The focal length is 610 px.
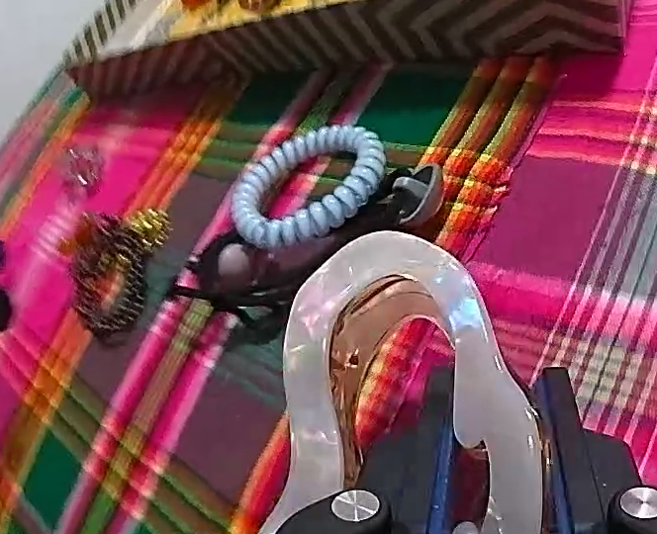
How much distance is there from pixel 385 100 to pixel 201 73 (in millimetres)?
112

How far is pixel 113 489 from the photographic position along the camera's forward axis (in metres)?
0.194

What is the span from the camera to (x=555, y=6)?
164 millimetres

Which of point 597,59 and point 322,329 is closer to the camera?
point 322,329

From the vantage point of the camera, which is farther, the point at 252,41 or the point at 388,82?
the point at 252,41

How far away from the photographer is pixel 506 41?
0.186 meters

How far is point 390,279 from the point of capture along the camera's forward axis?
118 mm

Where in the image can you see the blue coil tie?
(309, 183)

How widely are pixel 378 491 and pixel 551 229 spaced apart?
9.6 centimetres

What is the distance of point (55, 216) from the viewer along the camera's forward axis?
1.030ft

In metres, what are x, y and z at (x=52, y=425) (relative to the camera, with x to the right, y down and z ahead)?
(-0.118, 0.065, 0.229)

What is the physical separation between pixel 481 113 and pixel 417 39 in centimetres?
4.0

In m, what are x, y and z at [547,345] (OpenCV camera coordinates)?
(0.052, 0.019, 0.139)

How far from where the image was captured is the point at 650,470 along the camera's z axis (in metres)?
0.112

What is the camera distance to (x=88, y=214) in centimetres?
27.2

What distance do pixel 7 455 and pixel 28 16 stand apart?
1371 mm

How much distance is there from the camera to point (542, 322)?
0.142 m
